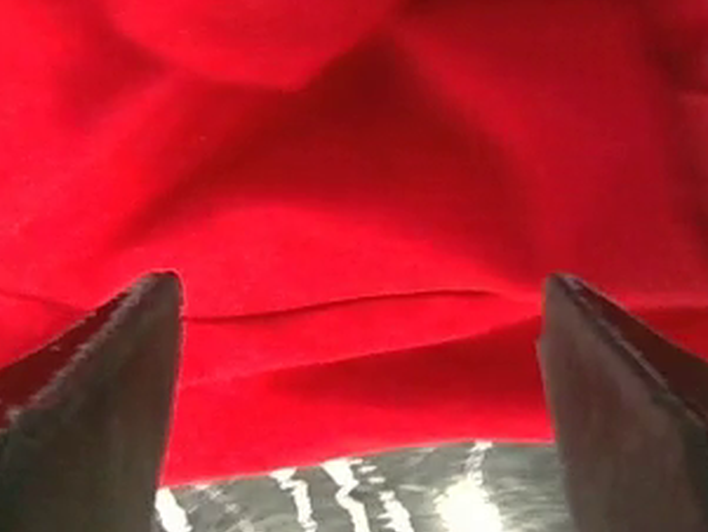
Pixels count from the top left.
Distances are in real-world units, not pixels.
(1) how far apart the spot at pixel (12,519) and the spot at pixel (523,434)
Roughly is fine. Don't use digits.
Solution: Seventeen centimetres
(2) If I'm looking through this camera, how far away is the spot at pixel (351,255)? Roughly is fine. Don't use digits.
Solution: Twenty-one centimetres
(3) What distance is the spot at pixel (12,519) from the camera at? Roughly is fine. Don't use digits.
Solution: Eight centimetres
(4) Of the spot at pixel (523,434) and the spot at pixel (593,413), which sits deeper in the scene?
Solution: The spot at pixel (523,434)
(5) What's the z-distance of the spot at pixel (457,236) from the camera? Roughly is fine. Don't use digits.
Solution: Twenty centimetres
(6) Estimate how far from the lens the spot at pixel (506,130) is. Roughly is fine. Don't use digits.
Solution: Eighteen centimetres
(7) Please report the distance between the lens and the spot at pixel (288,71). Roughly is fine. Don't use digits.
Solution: Nineteen centimetres
